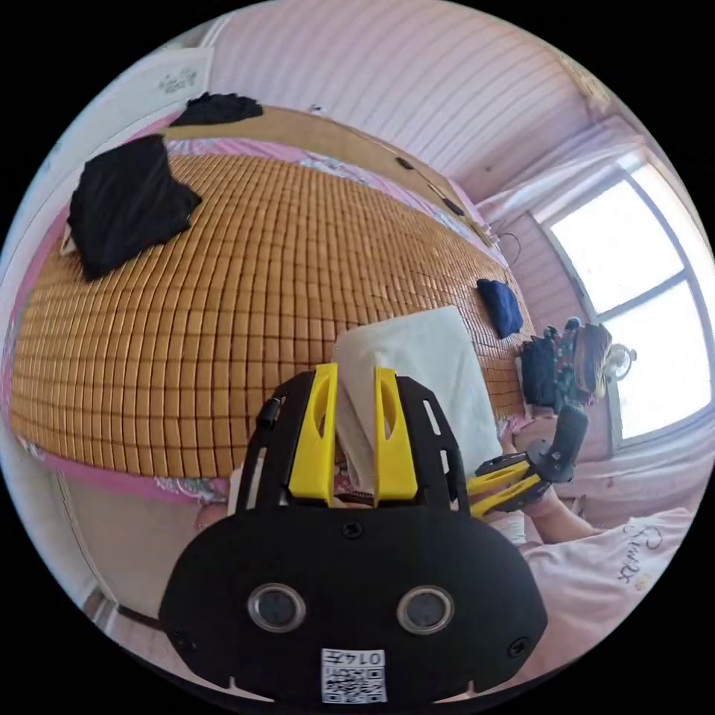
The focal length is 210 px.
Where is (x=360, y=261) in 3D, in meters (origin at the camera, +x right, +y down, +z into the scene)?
(0.002, -0.275, 0.516)

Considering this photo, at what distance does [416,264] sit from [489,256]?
2.888ft

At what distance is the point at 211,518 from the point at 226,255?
0.47m

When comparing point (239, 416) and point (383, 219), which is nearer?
point (239, 416)

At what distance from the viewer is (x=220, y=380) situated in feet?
0.95

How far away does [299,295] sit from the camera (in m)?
0.40

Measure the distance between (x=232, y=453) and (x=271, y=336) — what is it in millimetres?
205

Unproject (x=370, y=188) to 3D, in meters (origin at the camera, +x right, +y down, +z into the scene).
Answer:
(0.045, -0.729, 0.682)

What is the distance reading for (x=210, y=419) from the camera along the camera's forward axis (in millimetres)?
265

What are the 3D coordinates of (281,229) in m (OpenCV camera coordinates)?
(-0.186, -0.323, 0.421)

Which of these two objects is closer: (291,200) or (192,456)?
(192,456)

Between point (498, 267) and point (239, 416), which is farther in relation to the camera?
point (498, 267)

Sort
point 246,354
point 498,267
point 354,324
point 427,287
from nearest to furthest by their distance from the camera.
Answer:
point 246,354 → point 354,324 → point 427,287 → point 498,267

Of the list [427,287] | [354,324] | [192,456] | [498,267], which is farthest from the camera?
[498,267]

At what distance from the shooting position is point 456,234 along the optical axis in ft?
3.06

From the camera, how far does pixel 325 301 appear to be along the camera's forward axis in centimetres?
42.6

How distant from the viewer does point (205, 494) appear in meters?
0.24

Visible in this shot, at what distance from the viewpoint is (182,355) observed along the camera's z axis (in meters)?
0.27

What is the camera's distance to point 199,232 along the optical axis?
0.32 metres

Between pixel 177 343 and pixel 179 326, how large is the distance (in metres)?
0.03

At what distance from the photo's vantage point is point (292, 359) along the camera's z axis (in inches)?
14.03

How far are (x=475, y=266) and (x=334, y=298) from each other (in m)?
0.87

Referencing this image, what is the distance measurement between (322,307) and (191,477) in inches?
15.35
